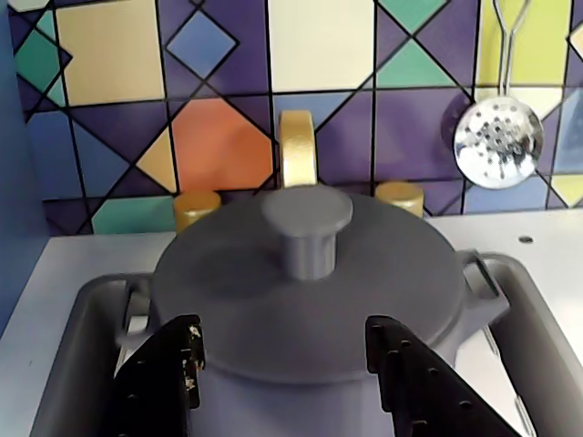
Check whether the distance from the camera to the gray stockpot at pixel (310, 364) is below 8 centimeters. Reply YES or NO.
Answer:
NO
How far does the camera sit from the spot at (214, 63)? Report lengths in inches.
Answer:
11.6 inches
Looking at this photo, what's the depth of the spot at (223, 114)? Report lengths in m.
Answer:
0.309 meters
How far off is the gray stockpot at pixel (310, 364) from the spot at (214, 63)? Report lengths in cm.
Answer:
19.8 centimeters
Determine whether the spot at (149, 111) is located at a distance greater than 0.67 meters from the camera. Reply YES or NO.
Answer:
NO
